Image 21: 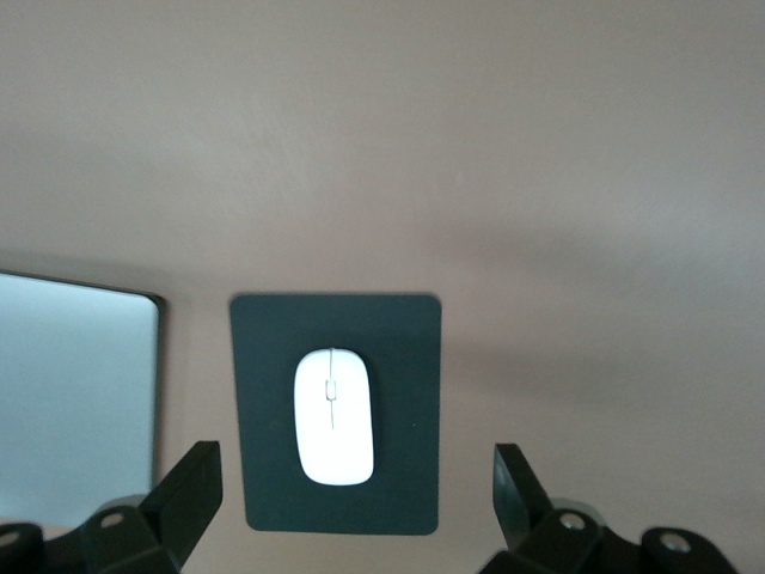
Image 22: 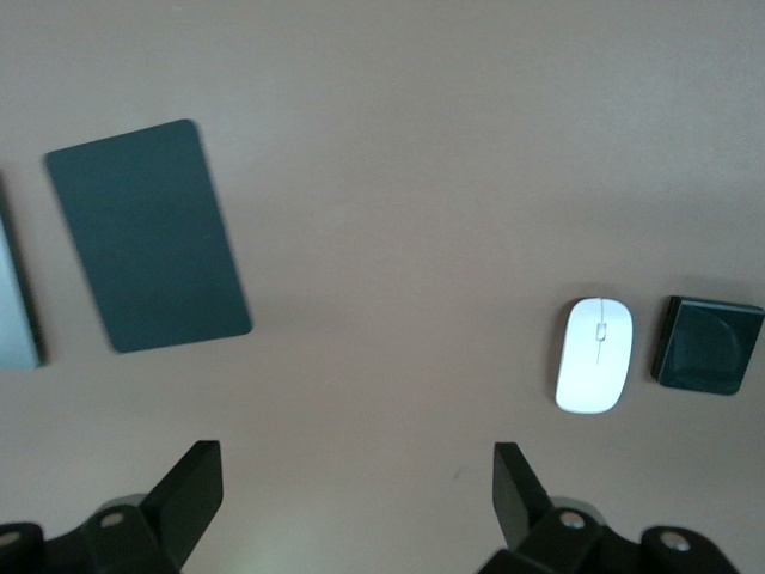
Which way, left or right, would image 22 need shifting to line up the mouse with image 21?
Left.
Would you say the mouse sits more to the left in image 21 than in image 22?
Yes.
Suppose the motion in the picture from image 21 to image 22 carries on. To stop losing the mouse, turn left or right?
Right.
